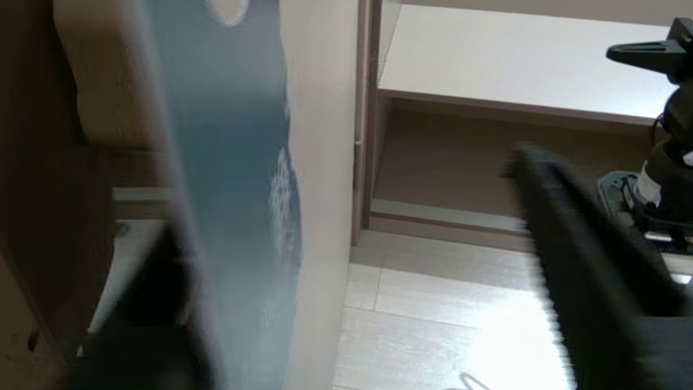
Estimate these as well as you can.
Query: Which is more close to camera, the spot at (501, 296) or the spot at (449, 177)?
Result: The spot at (501, 296).
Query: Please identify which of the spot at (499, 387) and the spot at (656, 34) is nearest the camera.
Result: The spot at (499, 387).
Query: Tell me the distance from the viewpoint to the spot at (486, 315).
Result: 1.25 meters.
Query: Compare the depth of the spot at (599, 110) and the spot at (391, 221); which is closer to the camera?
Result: The spot at (599, 110).
